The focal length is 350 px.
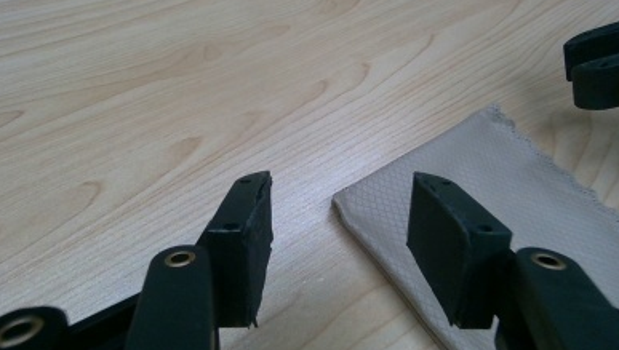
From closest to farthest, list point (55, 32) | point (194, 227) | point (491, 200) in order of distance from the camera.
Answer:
point (194, 227)
point (491, 200)
point (55, 32)

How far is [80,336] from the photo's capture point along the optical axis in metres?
0.06

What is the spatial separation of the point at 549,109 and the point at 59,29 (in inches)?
12.24

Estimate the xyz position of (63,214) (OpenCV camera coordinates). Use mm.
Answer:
(-108, 17, 150)

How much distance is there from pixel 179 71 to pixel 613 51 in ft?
0.76

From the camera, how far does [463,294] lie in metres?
0.07

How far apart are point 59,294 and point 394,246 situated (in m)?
0.14

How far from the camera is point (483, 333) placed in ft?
0.44

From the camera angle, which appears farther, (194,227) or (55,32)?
(55,32)

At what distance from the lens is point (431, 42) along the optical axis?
24.6cm

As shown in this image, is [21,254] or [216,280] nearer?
[216,280]

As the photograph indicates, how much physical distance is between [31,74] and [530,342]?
0.822ft

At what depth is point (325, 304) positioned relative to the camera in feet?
0.46

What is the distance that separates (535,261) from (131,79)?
8.22 inches

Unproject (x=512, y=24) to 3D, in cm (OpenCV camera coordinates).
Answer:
(15.7, -11.6, 27.0)

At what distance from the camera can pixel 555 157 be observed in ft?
0.65

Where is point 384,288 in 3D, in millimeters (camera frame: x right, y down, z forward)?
(32, 48, 147)

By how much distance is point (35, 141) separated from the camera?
16.9 centimetres

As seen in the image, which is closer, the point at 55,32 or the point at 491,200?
the point at 491,200

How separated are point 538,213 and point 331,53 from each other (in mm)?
151

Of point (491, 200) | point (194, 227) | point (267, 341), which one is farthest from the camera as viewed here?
point (491, 200)

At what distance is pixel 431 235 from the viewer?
0.288 ft

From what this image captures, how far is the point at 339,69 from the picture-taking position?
8.68 inches
